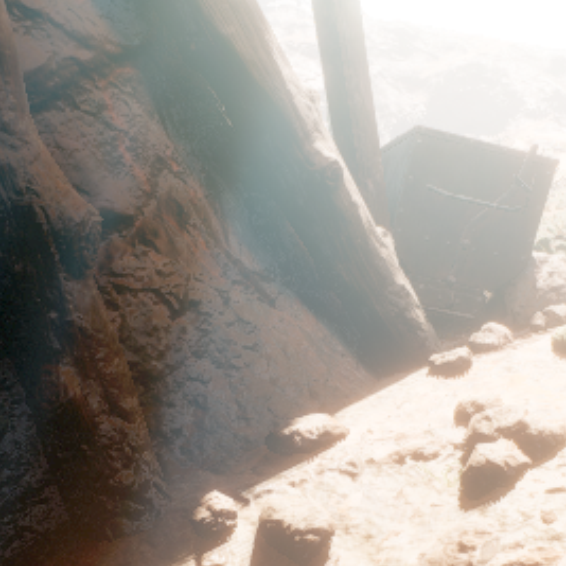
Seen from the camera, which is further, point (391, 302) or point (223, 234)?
point (391, 302)

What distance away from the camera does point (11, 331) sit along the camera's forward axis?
7.76ft

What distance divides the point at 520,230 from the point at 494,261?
269mm

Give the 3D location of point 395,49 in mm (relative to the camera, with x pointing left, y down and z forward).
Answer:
(-9562, -19020, 62533)

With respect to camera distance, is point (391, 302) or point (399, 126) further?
point (399, 126)

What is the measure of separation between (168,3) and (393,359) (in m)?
2.10

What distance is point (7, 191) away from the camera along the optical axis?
2319mm

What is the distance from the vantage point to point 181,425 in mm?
2928

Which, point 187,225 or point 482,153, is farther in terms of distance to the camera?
point 482,153

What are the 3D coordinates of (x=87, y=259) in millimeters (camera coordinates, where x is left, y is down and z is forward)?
(677, -63, 2421)

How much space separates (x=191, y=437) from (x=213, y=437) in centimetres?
9

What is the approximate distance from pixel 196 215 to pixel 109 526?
1.50 m

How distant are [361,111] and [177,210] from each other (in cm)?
175

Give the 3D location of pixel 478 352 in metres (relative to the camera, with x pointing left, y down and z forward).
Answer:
(-1.11, 0.42, 3.85)

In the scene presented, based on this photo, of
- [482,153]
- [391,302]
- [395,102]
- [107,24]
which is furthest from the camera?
[395,102]

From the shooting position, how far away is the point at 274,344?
328 cm

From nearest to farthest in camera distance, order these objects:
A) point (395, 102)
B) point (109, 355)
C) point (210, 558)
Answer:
point (210, 558) → point (109, 355) → point (395, 102)

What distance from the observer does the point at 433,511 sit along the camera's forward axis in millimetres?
2222

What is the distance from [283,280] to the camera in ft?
11.9

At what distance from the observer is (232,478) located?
269 centimetres

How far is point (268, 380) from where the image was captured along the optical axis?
317 cm

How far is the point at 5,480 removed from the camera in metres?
2.58

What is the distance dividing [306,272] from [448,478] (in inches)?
70.2
